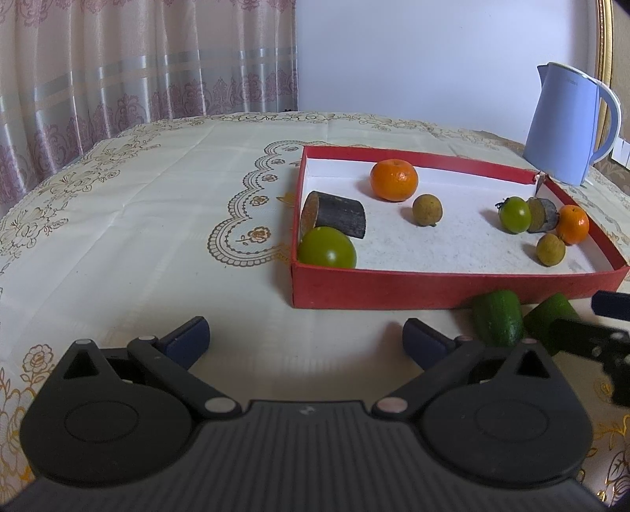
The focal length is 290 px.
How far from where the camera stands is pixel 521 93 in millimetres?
785

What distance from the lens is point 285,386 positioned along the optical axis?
13.1 cm

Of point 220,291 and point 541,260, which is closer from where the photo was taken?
point 220,291

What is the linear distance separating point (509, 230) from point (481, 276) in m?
0.15

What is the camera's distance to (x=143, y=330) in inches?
5.95

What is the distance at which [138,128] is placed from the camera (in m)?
0.55

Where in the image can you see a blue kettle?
(567, 126)

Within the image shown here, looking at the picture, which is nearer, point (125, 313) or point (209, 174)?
point (125, 313)

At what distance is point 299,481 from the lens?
0.04m

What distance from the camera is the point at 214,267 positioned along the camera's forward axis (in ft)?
0.65

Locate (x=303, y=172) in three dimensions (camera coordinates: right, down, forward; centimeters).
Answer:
(-0.4, -6.8, 25.4)

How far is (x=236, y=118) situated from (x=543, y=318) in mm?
601

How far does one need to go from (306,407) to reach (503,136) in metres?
1.27

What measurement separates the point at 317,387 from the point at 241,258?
11.0 centimetres

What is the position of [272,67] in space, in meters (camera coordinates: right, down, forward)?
(-0.152, -0.789, 1.097)

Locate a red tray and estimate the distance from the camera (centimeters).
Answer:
(433, 285), 14.9 centimeters

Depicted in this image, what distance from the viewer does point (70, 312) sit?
154 mm

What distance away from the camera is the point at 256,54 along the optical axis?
992mm

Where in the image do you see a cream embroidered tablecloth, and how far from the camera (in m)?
[138,220], 0.246 m

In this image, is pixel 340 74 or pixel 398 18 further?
pixel 340 74
